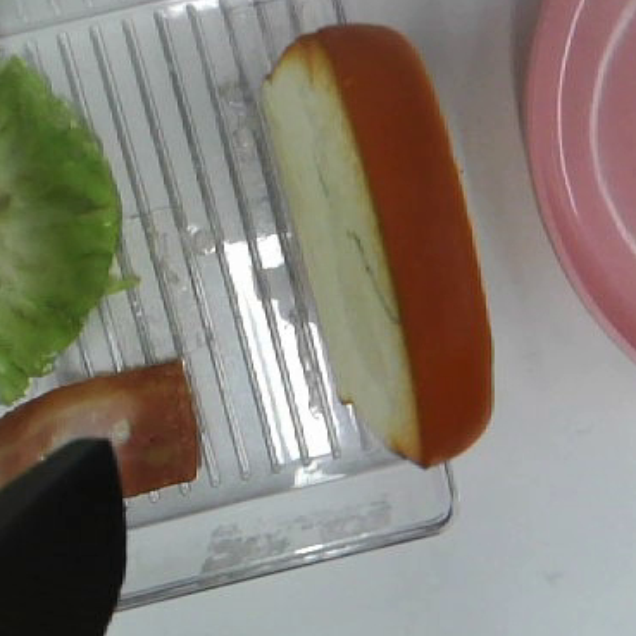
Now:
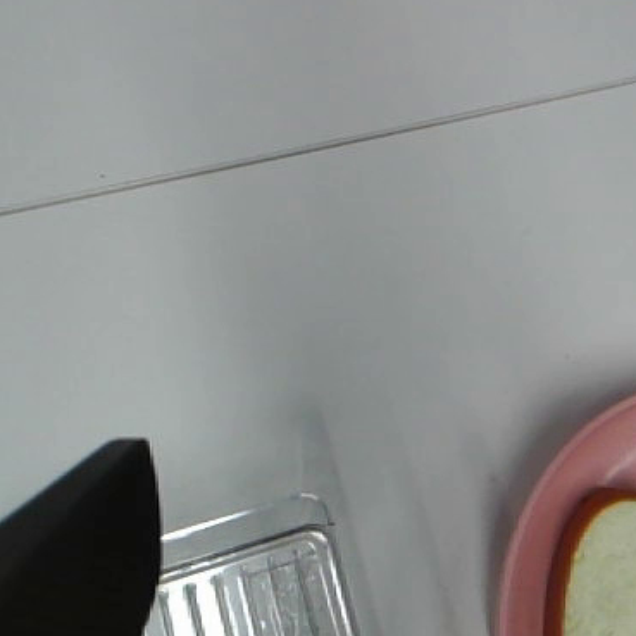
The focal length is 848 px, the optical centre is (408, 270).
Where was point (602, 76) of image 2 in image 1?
hidden
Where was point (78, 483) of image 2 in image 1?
on the gripper
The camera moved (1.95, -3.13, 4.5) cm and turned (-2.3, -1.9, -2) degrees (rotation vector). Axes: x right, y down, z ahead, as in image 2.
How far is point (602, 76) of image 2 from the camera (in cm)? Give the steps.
Match in image 1: hidden, so can't triangulate
Estimated depth ≈ 36.2 cm
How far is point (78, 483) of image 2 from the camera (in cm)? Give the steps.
Match in image 1: it moves with the camera, so can't triangulate
Estimated depth ≈ 10.1 cm
